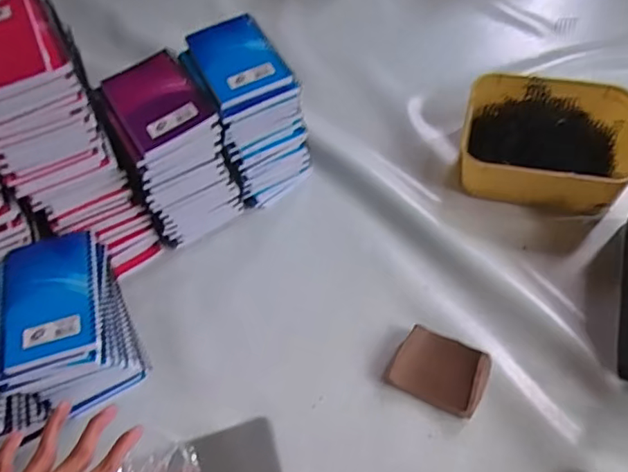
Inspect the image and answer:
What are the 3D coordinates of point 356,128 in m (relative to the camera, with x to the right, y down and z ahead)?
(0.061, -0.154, 0.782)

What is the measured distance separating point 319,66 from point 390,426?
56.5 cm

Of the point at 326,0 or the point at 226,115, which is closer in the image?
the point at 226,115

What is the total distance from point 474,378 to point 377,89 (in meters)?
0.482

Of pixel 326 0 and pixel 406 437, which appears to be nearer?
pixel 406 437

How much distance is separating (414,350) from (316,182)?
27.1 centimetres

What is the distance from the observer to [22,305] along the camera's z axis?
516 mm

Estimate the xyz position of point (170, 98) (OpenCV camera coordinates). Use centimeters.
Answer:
(-14.8, -14.2, 56.6)

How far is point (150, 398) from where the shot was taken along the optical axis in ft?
1.843

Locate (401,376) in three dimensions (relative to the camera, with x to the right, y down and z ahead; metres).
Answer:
(0.087, 0.139, 0.536)

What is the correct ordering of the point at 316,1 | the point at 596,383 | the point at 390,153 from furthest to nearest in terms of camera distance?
the point at 316,1
the point at 390,153
the point at 596,383

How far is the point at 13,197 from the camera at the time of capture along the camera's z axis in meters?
0.536

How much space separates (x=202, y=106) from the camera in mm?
561

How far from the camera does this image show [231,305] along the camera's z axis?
0.623m

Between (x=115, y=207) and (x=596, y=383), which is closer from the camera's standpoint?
(x=596, y=383)

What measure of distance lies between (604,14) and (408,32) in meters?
0.310

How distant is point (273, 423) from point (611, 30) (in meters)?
0.776

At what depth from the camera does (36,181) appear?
0.526m

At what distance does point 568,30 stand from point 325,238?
1.800 feet

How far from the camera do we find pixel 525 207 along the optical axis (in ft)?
2.177

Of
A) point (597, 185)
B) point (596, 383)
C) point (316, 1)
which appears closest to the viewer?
point (596, 383)

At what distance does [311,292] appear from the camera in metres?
0.618

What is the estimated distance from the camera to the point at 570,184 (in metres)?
0.614
